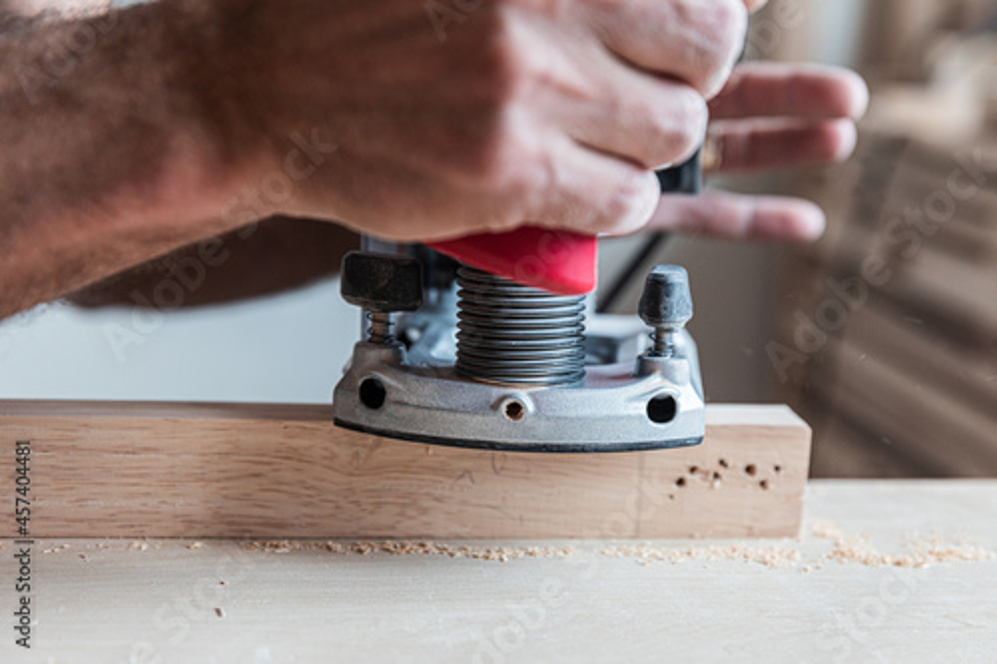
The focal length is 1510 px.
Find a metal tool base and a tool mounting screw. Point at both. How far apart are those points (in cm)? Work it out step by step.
Metal tool base: pixel (525, 407), depth ≈ 63.7 cm
Tool mounting screw: pixel (666, 306), depth ≈ 65.2 cm
Offset across the image ≈ 7.5 cm
Depth offset = 65.2 − 63.7 = 1.5 cm
Distance = √(offset across the image² + depth offset²) = √(7.5² + 1.5²) = 7.6 cm
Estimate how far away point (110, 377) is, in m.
0.974
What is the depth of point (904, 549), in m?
0.700
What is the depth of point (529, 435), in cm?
64.0
